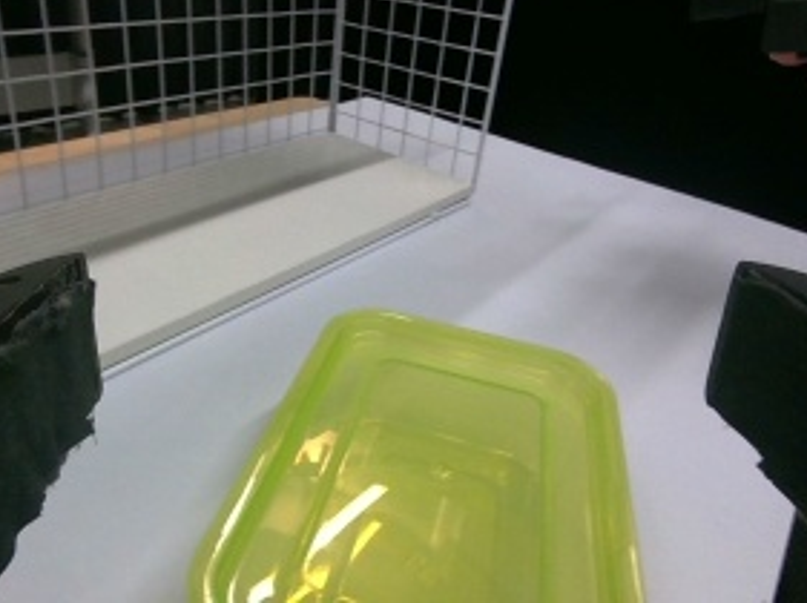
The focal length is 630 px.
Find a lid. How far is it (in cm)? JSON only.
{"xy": [426, 475], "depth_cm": 24.8}
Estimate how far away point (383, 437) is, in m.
0.265
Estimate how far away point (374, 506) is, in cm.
23.3
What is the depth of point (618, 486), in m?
0.240
